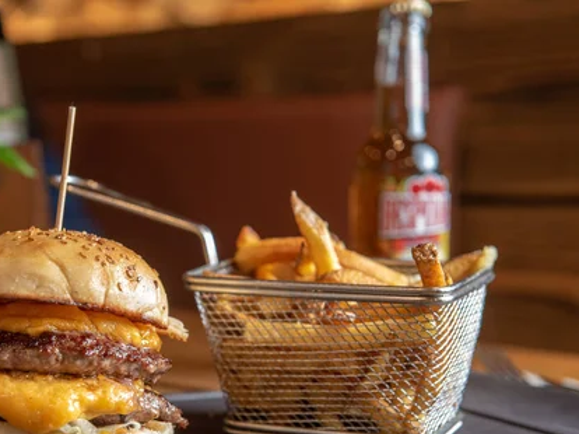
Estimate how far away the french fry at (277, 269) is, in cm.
57.9
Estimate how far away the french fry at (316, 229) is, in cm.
53.8
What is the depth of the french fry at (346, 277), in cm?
53.0
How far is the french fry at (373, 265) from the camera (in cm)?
55.4
